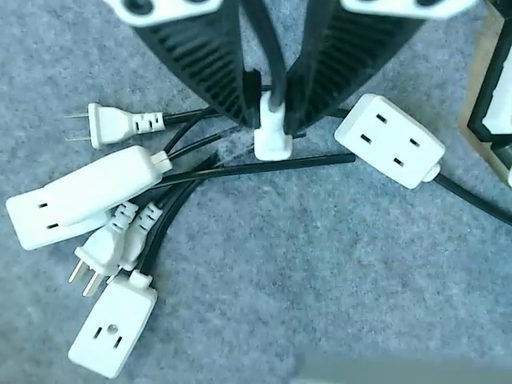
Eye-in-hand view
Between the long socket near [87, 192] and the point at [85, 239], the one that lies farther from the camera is the point at [85, 239].
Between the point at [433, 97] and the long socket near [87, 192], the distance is 7.3 inches.
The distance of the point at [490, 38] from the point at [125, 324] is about 9.7 inches.
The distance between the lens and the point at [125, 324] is 7.7 inches.
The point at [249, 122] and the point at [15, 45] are 6.1 inches apart.
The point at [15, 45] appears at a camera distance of 7.7 inches.
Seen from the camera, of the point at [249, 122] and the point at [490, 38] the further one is the point at [490, 38].
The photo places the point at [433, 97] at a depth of 7.7 inches.
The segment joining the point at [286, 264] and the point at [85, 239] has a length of 4.6 inches.
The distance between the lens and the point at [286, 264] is 8.2 inches.
